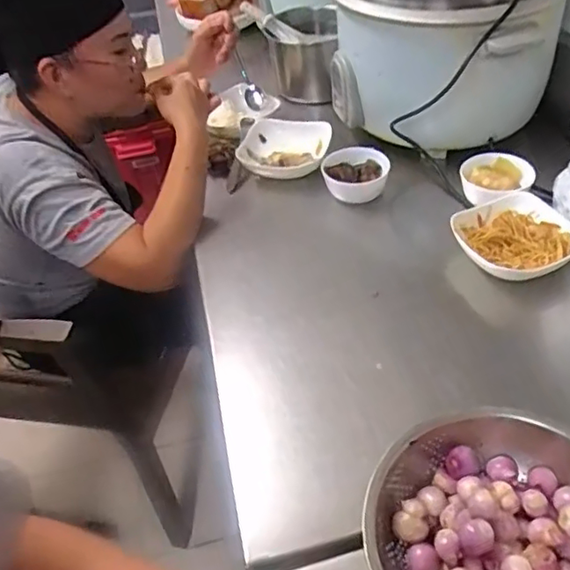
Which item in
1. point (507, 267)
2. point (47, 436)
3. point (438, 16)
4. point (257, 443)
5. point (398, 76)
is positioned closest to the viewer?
point (257, 443)

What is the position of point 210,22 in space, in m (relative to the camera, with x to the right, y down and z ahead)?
(-0.139, -0.498, 1.125)

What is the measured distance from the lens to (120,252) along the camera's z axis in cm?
89.0

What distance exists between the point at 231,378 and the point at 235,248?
29.2 cm

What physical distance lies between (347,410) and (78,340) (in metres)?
0.673

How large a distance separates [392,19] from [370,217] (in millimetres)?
304

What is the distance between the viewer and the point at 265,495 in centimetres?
57.6

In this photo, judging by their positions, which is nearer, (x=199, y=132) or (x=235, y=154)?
(x=199, y=132)

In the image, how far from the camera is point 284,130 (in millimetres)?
1048

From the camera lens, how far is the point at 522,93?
0.920m

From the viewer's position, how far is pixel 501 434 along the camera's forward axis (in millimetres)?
544

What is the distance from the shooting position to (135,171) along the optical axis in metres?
1.946

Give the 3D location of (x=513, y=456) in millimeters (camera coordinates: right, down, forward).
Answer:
(222, 167, 543)

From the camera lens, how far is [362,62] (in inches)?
38.16

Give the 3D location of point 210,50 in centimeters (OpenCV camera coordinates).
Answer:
(-14.2, -45.3, 114.5)

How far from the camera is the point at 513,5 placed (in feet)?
2.657

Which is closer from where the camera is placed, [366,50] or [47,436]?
[366,50]

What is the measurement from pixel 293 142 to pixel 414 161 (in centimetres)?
22.0

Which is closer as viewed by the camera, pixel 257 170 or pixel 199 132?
pixel 199 132

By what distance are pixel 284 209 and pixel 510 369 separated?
446mm

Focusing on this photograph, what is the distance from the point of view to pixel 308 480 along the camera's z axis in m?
0.585

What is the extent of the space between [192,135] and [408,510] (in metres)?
0.651

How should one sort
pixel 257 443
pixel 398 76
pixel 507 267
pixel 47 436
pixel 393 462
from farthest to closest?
pixel 47 436 > pixel 398 76 > pixel 507 267 > pixel 257 443 > pixel 393 462
